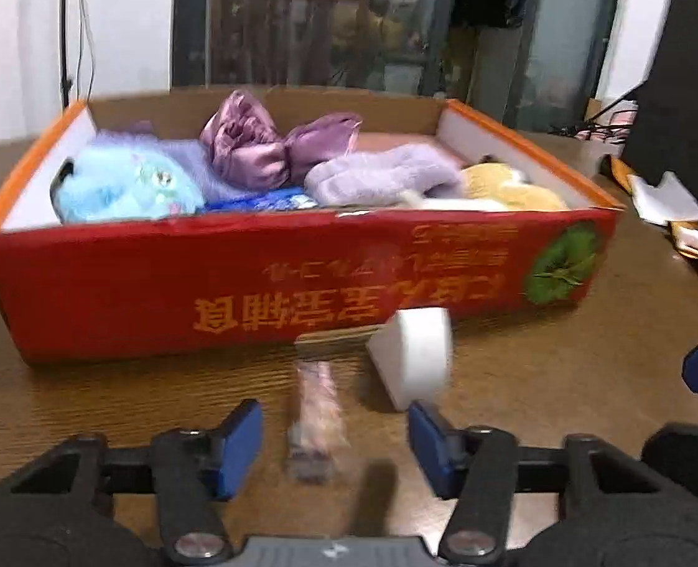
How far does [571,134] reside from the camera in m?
1.976

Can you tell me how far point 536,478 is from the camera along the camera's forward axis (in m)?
0.095

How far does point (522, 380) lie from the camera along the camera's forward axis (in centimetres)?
22.0

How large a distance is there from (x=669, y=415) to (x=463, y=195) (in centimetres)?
18.6

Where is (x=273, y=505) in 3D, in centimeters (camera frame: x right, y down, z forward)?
(-2.6, 7.8, 15.0)

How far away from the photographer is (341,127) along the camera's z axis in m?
0.325

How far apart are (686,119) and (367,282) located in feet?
1.865

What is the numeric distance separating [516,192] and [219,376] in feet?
0.656

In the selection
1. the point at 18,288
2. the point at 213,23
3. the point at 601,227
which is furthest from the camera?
the point at 213,23

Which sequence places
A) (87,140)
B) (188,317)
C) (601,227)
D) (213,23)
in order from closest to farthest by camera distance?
(188,317)
(601,227)
(87,140)
(213,23)

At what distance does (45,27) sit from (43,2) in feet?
0.325

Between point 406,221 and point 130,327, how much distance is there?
0.124 metres

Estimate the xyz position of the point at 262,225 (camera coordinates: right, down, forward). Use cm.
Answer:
(-3.3, -2.2, 17.4)

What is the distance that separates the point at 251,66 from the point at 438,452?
45.07 inches

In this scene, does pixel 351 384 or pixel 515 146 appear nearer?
pixel 351 384

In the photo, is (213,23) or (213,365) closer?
(213,365)

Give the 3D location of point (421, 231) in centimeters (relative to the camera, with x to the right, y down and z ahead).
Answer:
(3.1, -2.2, 19.8)

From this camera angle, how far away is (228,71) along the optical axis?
3.415 ft

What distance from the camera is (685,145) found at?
0.486 metres

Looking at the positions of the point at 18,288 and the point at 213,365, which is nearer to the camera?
the point at 18,288

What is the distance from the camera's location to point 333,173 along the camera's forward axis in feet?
0.979

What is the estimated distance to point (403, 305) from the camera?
222 millimetres

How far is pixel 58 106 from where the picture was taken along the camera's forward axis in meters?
1.439
